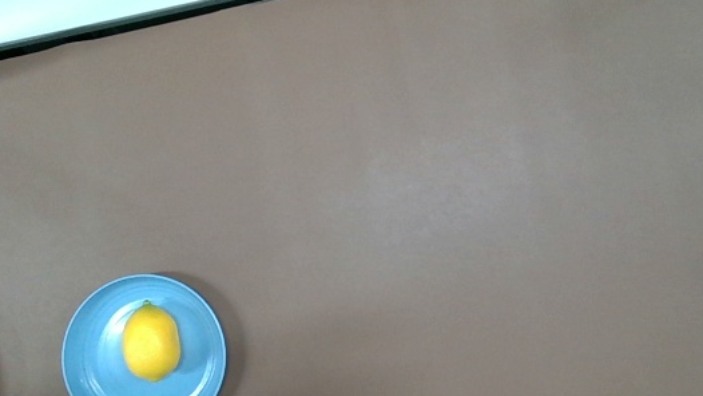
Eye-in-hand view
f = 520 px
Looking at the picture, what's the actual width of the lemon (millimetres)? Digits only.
62
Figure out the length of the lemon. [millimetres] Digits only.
87
